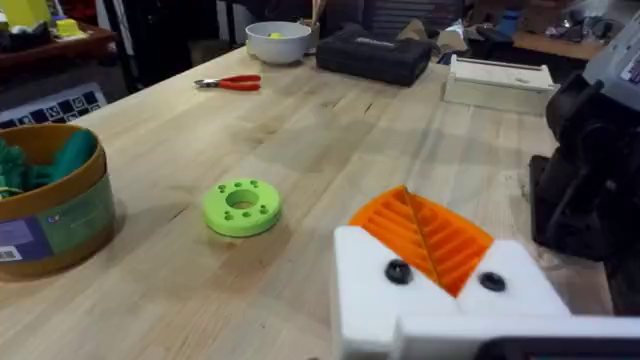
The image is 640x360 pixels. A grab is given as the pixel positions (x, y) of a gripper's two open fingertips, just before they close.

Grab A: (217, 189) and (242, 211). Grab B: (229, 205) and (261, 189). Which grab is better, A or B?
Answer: A

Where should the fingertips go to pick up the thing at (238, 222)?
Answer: [[225, 240], [282, 200]]

